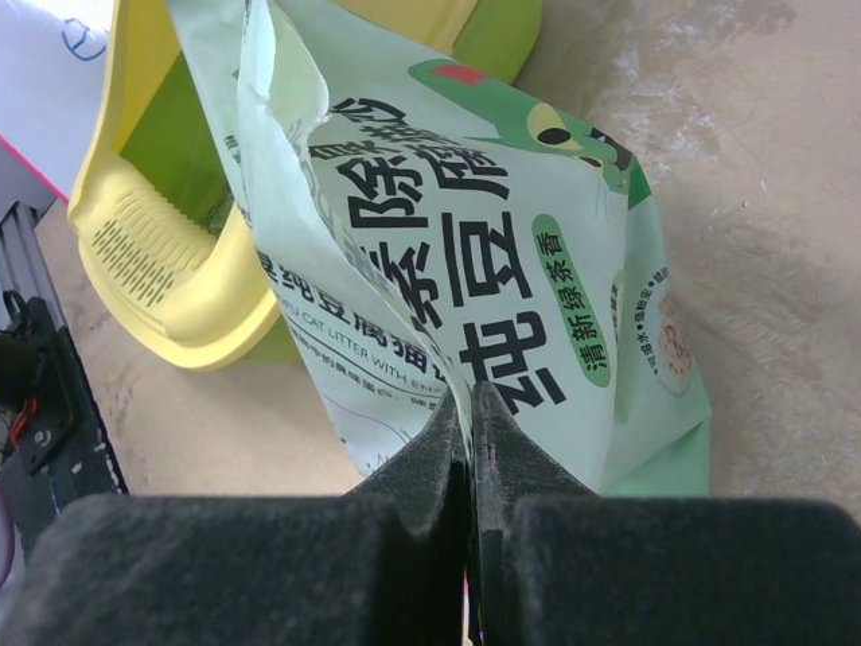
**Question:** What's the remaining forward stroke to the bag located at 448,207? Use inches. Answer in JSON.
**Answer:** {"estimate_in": 1.9}

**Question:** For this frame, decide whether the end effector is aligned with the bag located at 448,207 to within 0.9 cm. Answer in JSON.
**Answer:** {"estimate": false}

